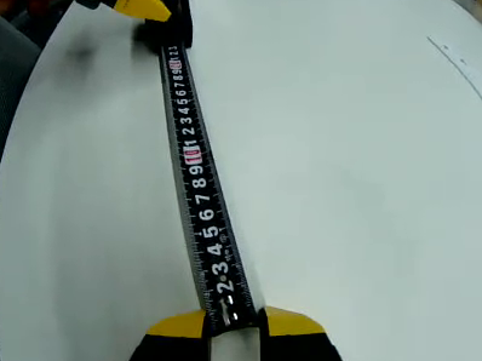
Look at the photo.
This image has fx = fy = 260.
Quick check: the tape measure wider than 10 millimetres? -> Yep.
